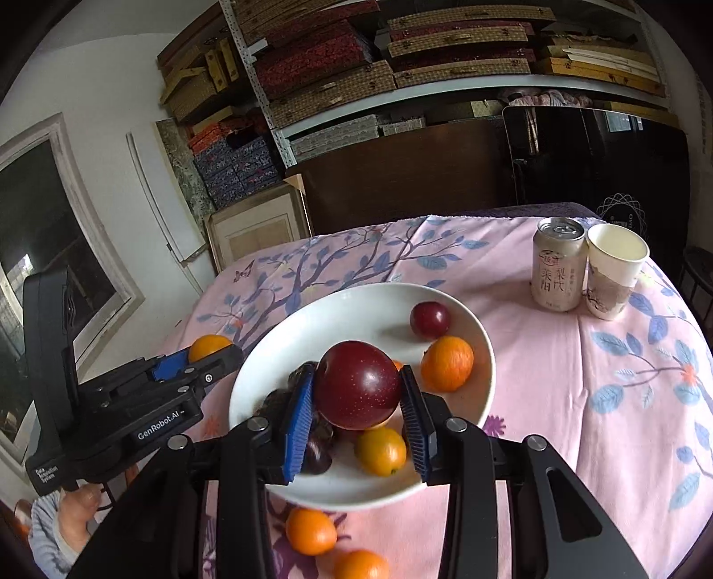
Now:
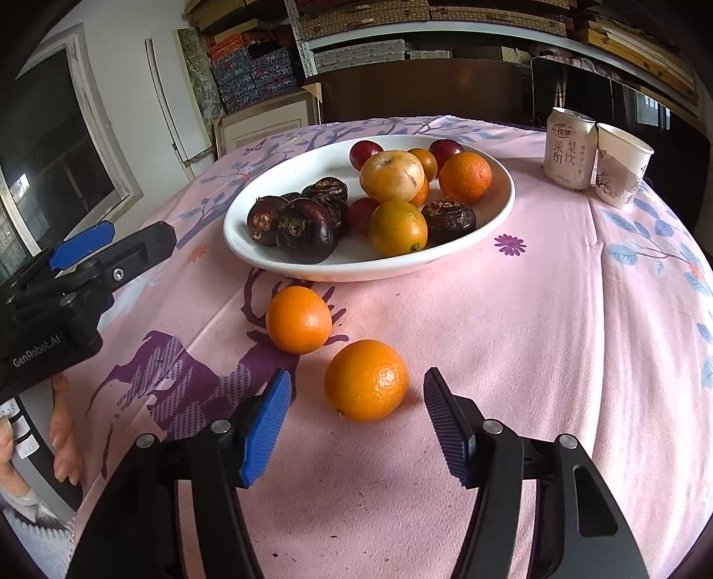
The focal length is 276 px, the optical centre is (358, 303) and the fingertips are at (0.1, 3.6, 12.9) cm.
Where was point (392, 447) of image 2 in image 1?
out of view
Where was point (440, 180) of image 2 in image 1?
[422, 371]
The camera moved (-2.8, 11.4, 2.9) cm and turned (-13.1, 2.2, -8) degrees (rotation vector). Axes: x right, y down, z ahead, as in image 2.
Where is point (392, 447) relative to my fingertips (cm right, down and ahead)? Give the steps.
In image 1: out of view, so can't triangulate
Depth by eye ≈ 11.4 cm
Right of the camera ≈ 1.6 cm
Down from the camera ≈ 6.6 cm
Offset = (right, down, depth) - fingertips = (1.6, 6.6, 11.4) - (0.1, 3.6, 12.9) = (1.5, 3.0, -1.5) cm
Between the fingers? no
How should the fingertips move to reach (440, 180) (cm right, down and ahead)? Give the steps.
In image 1: (422, 371)
Lens distortion: too large to triangulate
Depth by eye ≈ 20.4 cm
Right of the camera ≈ 6.8 cm
Down from the camera ≈ -10.2 cm
Offset = (right, down, depth) - fingertips = (6.8, -10.2, 20.4) - (0.1, 3.6, 12.9) = (6.7, -13.8, 7.5) cm
Between the fingers? no
